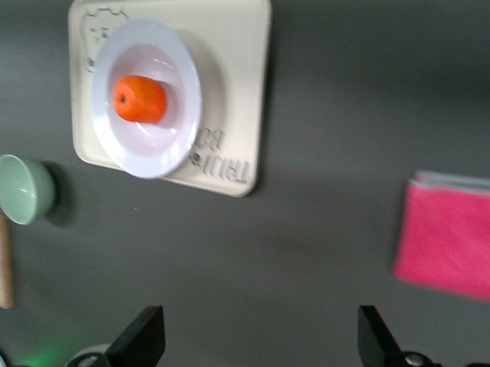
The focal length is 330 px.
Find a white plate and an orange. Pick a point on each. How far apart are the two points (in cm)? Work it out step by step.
White plate: at (143, 47), depth: about 50.2 cm
Orange: at (138, 96), depth: about 44.7 cm
Gap in the image plane: about 9.4 cm
Depth gap = 50.2 - 44.7 = 5.5 cm
Straight-line distance = sqrt(gap in the image plane^2 + depth gap^2) = sqrt(9.4^2 + 5.5^2) = 10.9 cm
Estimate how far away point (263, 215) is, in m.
0.457
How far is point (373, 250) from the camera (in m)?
0.397
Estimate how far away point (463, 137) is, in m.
0.336
